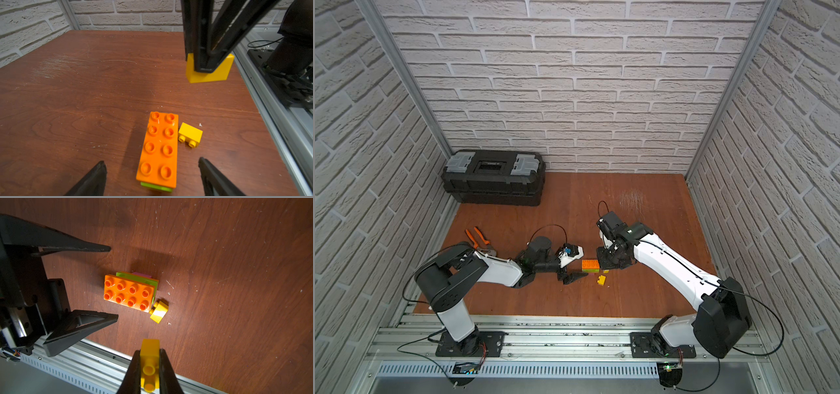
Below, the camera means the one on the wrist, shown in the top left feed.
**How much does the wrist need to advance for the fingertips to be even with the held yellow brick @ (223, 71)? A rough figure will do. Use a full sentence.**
The gripper's remaining advance to be level with the held yellow brick @ (223, 71) is 0.03 meters.

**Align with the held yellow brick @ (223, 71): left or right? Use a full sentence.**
Relative to the gripper, the held yellow brick @ (223, 71) is on the right.

